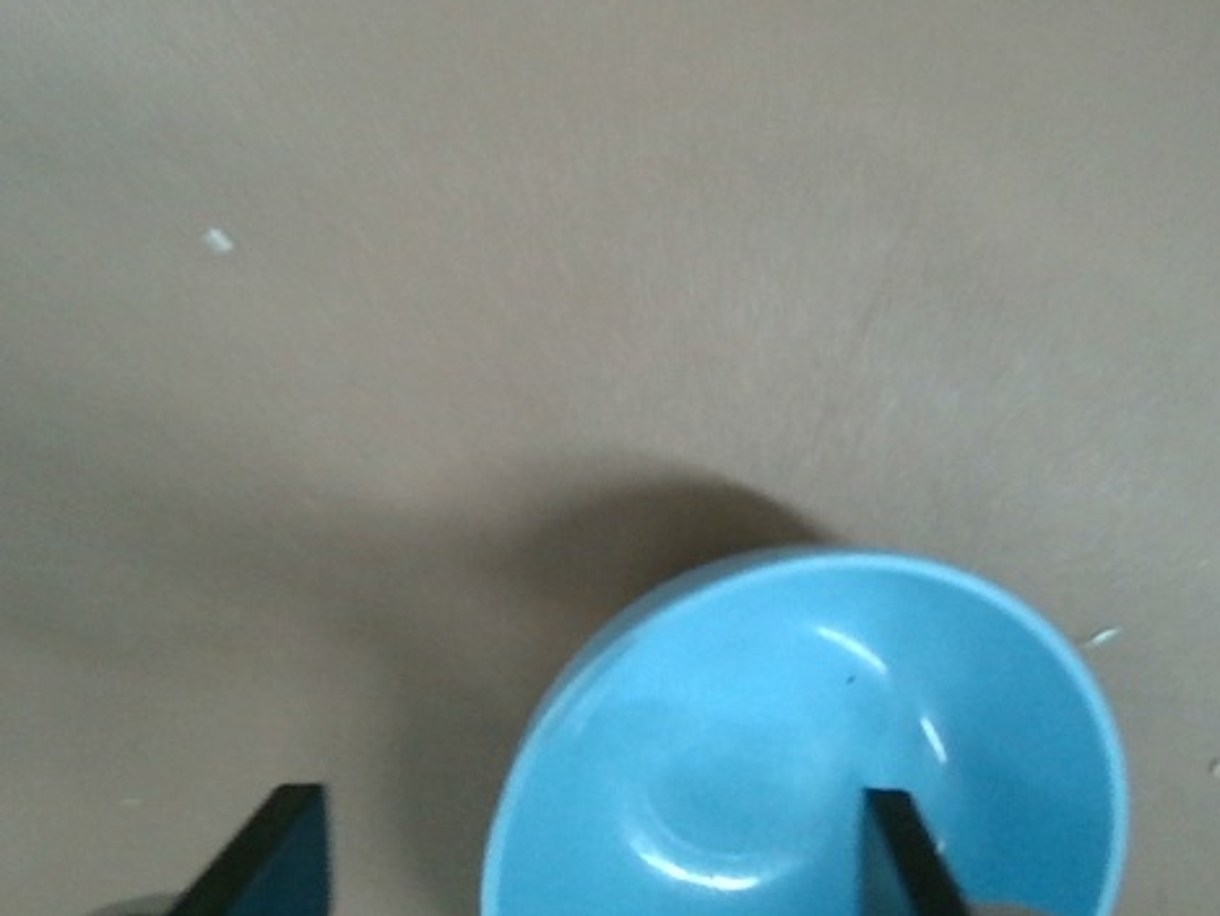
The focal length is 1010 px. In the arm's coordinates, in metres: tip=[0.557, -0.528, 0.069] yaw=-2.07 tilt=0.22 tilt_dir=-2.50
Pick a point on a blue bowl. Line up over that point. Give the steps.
Blue bowl: pixel (779, 831)
Where the gripper would land: (557, 724)
Error right in the picture ≈ 0.052 m
Error up in the picture ≈ -0.034 m
Picture right, in the arm's axes = (cos(yaw), sin(yaw)) = (cos(-2.07), sin(-2.07)) = (-0.479, -0.878)
Picture up, in the arm's axes = (-sin(yaw), cos(yaw)) = (0.878, -0.479)
Move = error right * picture right + error up * picture up = 0.052 * (-0.479, -0.878) + (-0.034) * (0.878, -0.479) = (-0.055, -0.029) m
Goal = tip + move = (0.557, -0.528) + (-0.055, -0.029) = (0.502, -0.557) m
Distance to move = sqrt((-0.055)^2 + (-0.029)^2) = 0.062 m
Already lined up (within 0.02 m)? 0.062 >= 0.02, so no
